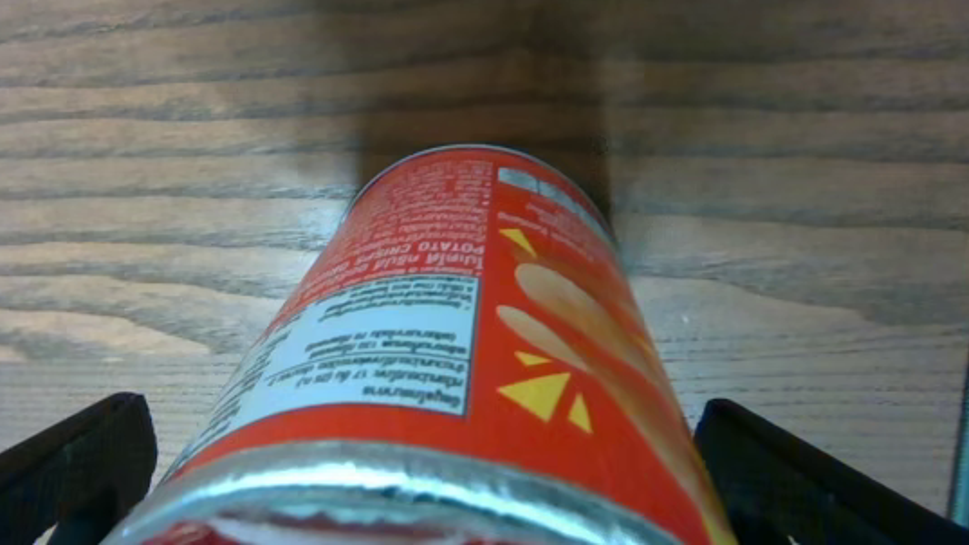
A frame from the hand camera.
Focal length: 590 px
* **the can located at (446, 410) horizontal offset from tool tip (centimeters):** 0.4 to the right
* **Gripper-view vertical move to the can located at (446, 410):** up
